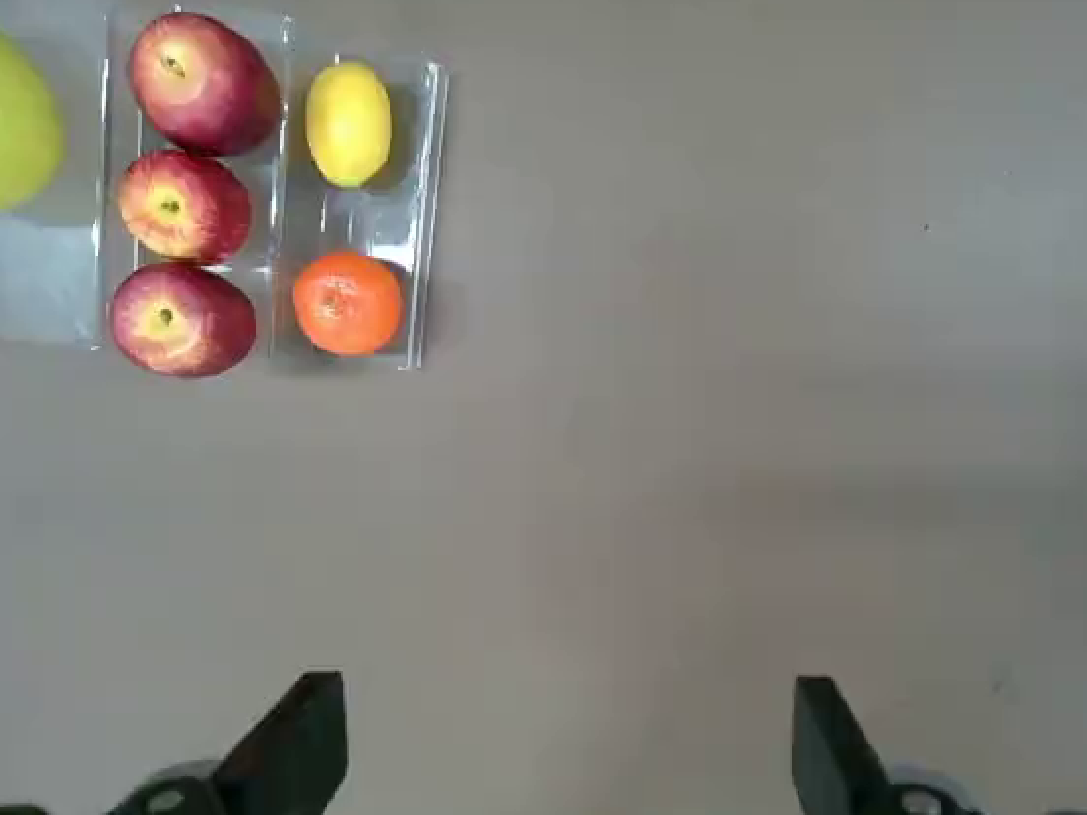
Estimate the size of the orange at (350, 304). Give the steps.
Physical span ≈ 7.4 cm
Opposite edges: (294, 304), (402, 304)
Span in pixels = 402 - 294 = 108 px
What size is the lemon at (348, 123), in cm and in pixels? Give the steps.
Physical span ≈ 8.0 cm
Opposite edges: (348, 62), (348, 186)
Span in pixels = 186 - 62 = 124 px
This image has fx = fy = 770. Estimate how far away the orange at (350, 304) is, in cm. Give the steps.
Distance = focal length · physical span / span in pixels = 770 · 7.4 / 108 = 52.8 cm
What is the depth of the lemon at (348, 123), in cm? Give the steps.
Distance = focal length · physical span / span in pixels = 770 · 8.0 / 124 = 49.7 cm
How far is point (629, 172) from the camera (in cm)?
59.5
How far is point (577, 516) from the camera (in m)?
0.644
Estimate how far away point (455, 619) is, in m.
0.663
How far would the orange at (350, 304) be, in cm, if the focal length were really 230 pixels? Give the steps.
Distance = focal length · physical span / span in pixels = 230 · 7.4 / 108 = 15.8 cm
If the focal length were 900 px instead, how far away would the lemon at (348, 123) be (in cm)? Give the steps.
Distance = focal length · physical span / span in pixels = 900 · 8.0 / 124 = 58.1 cm
